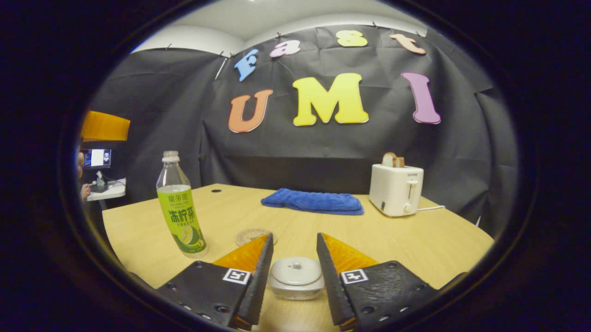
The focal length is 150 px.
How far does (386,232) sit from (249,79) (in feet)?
3.787

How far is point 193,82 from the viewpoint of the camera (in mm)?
744

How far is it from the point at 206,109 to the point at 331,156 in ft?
3.274

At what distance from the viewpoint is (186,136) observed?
79.6 centimetres

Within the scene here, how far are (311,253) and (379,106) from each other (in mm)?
658

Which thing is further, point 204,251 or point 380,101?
point 380,101

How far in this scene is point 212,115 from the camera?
87.9 cm

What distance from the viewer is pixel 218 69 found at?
0.904 metres

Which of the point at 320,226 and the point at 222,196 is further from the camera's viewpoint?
the point at 222,196

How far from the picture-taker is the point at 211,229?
301mm

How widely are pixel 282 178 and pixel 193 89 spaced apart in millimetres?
1022

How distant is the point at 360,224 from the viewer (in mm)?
350

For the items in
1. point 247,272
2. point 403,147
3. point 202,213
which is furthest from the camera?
point 403,147

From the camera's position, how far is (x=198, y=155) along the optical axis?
893 millimetres

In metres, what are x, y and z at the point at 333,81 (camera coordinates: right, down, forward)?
(0.182, -0.489, 0.606)

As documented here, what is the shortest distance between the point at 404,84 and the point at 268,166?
32.41 inches

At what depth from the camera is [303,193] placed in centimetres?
61.7

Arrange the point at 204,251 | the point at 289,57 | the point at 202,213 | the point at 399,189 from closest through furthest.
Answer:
the point at 204,251 → the point at 399,189 → the point at 202,213 → the point at 289,57

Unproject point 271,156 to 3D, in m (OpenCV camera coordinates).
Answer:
(-0.121, -0.069, 0.722)

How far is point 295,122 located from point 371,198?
51.3cm

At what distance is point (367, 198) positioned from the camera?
1.860 ft

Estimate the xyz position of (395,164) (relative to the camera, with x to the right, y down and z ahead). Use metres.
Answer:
(0.331, -0.016, 0.423)

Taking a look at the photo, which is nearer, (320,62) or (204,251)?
(204,251)
